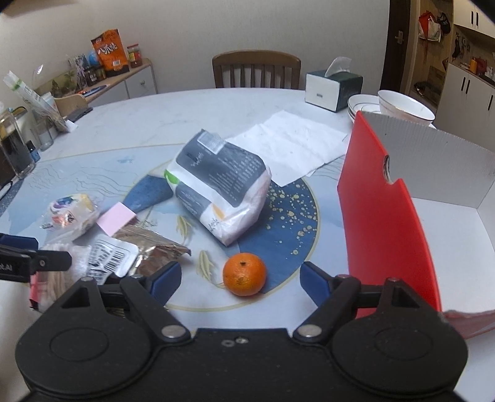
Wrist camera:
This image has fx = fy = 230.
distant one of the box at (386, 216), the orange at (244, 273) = orange
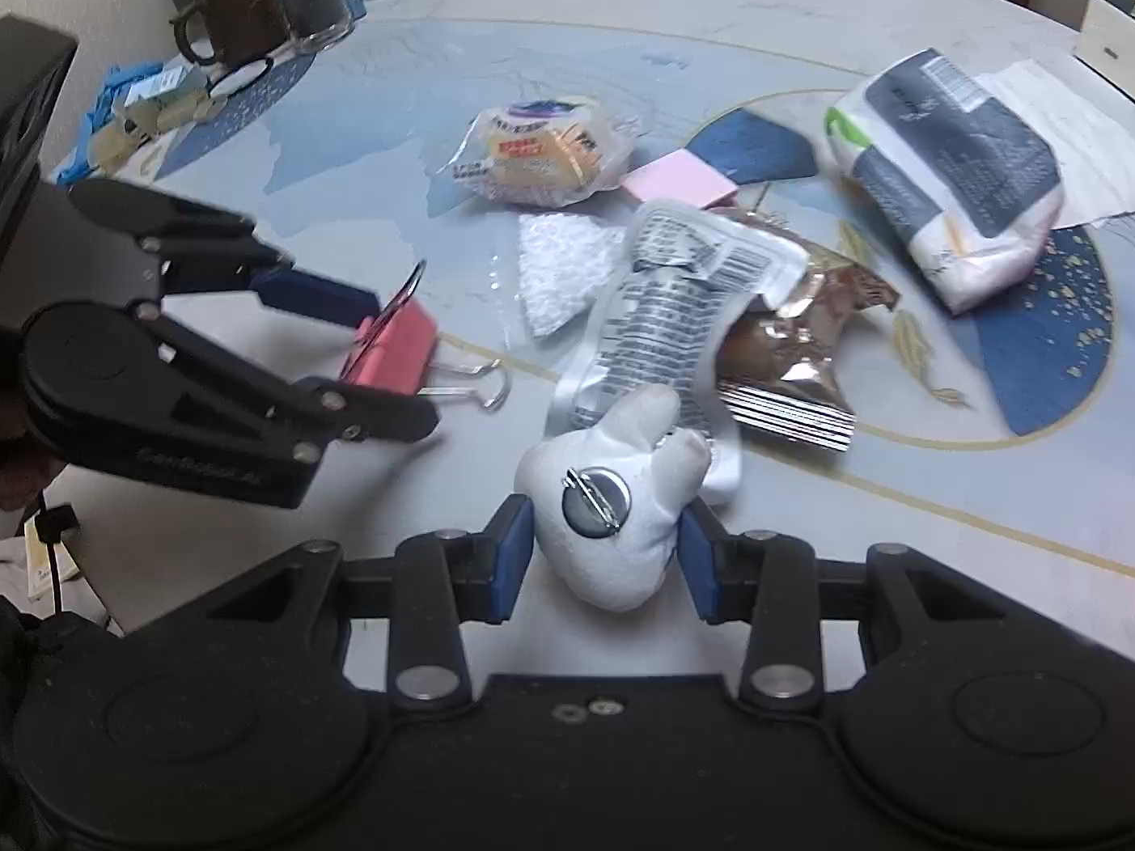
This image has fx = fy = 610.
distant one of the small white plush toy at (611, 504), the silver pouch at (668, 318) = silver pouch
